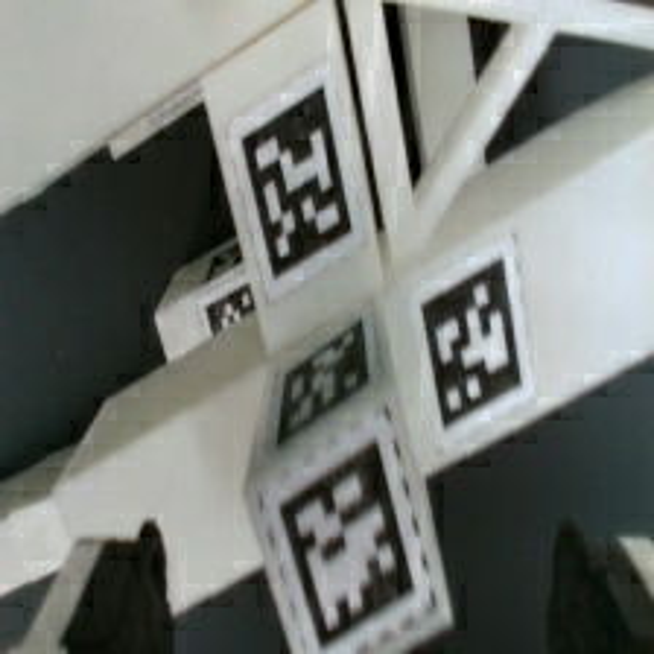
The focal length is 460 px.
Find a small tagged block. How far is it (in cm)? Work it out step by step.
Location: (337, 494)
Edges: (255, 519), (418, 472)
Span in the image = √((418 - 255)² + (519 - 472)²) = 170 px
Actual span ≈ 3.1 cm
Distance from the camera = focal length × actual span / span in the image = 460 × 3.1 / 170 = 8.4 cm
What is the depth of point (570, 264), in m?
0.115
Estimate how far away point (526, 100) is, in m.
0.197
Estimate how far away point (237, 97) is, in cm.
10.7
